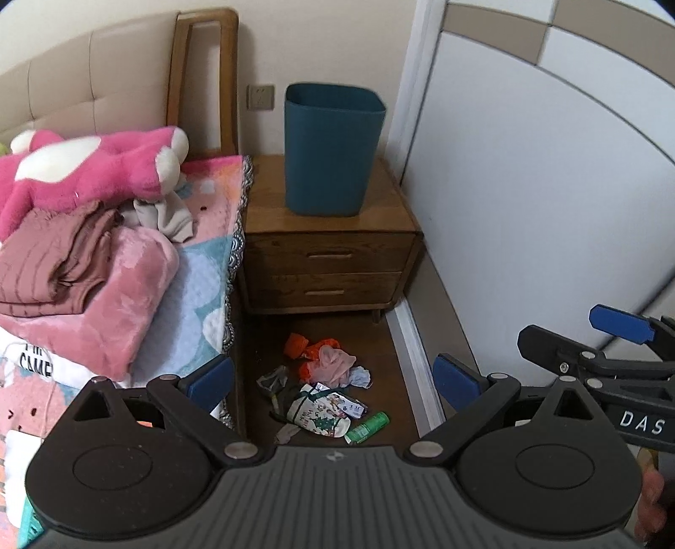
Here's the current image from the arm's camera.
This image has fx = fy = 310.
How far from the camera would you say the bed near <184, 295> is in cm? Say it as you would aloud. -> fifty-five centimetres
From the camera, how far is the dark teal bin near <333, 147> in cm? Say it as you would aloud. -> sixty centimetres
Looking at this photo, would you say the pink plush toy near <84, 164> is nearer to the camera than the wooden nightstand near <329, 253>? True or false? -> true
